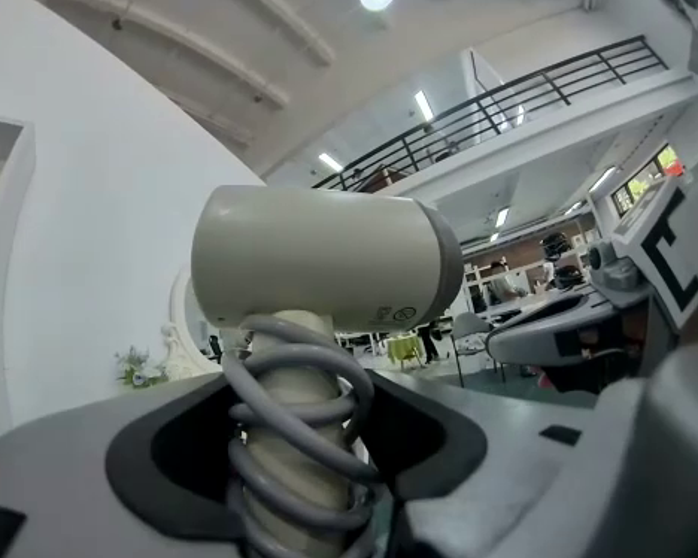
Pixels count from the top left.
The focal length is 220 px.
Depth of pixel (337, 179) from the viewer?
Around 14.3 ft.
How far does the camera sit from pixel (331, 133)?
Around 14.9 ft.
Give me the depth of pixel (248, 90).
Around 11.9 ft.
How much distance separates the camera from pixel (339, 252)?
Around 0.3 ft.
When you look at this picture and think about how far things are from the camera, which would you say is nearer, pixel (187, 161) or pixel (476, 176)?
Pixel (187, 161).
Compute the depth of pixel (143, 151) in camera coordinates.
Around 2.5 ft.
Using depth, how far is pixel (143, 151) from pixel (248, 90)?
Around 15.2 ft.
